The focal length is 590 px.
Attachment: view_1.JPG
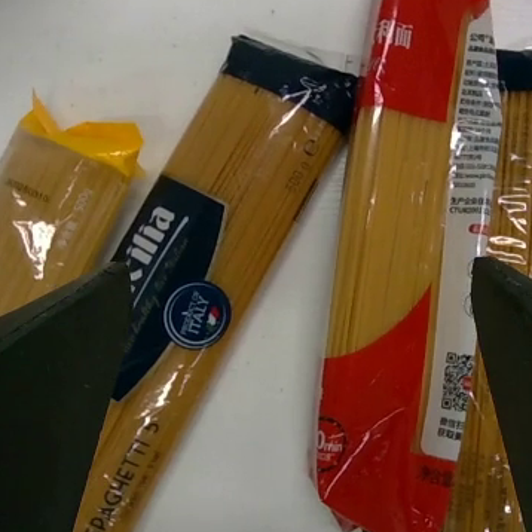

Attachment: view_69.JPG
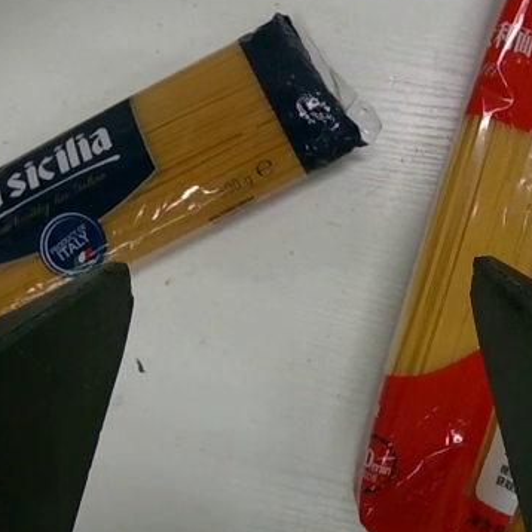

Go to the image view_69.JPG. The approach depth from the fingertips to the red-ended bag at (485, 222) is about 6.0cm.
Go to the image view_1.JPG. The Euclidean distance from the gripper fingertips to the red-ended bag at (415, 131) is 13.1cm.
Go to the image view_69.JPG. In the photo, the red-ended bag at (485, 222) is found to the right of the gripper.
